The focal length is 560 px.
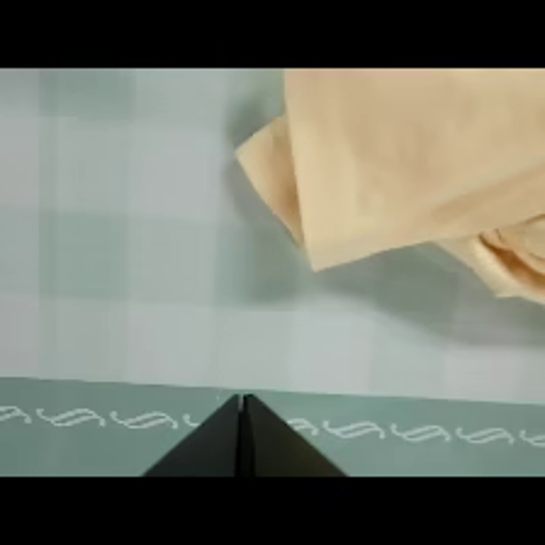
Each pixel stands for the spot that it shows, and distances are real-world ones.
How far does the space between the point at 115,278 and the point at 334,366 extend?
0.119 m

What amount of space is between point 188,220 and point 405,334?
4.89 inches

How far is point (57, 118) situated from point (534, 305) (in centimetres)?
25.0

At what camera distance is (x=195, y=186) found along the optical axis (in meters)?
0.259

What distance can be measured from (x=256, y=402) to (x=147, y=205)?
11.8cm

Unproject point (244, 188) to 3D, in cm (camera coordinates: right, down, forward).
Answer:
(0.4, -5.4, 26.1)

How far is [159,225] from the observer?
0.859 feet

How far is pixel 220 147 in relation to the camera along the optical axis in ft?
0.840

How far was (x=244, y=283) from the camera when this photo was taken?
27.2 centimetres

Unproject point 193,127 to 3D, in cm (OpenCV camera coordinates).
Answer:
(-2.0, -8.0, 25.3)

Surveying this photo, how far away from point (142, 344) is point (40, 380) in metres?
0.053

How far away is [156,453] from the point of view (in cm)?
29.0

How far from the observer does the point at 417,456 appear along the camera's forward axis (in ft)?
0.992

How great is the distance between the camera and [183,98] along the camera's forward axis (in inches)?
9.84

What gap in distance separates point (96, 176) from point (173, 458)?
0.158 m

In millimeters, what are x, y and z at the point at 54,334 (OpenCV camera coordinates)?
(-88, 15, 270)

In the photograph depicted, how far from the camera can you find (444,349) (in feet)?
0.948

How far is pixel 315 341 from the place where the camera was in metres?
0.282
